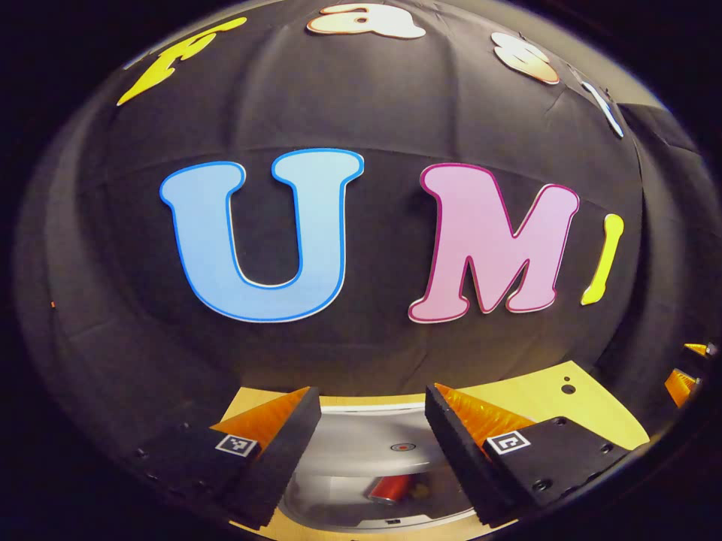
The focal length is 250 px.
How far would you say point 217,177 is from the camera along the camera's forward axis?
29.4cm

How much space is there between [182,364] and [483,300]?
2.488 feet

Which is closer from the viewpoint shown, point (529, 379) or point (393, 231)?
point (393, 231)

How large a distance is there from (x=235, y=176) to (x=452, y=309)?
0.452 metres

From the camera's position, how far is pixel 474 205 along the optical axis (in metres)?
0.343

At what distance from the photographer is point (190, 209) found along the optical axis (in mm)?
306

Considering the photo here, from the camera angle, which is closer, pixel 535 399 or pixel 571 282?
pixel 571 282

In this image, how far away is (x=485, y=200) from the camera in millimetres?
339

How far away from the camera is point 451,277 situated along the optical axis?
15.50 inches

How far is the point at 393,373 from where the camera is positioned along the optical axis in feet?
1.634

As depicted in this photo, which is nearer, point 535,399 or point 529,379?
point 535,399

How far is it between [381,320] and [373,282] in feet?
0.291

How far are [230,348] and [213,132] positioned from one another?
1.561 ft

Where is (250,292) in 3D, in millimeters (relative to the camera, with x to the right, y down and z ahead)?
(-191, 42, 380)

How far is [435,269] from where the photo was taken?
1.267ft

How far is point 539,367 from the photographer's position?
21.79 inches

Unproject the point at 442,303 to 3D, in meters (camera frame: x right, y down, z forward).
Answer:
(0.148, 0.069, 0.415)

